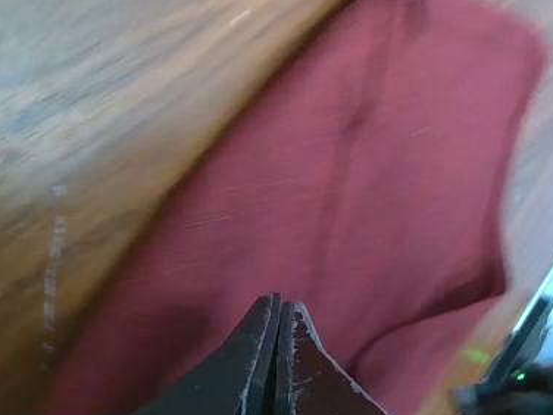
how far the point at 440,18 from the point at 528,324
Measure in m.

~0.395 m

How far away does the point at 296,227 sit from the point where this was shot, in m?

~0.191 m

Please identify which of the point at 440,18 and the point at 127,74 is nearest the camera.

the point at 127,74

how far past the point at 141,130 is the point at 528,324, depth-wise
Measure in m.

~0.388 m

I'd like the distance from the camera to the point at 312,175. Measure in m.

~0.189 m

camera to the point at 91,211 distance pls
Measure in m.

~0.133 m

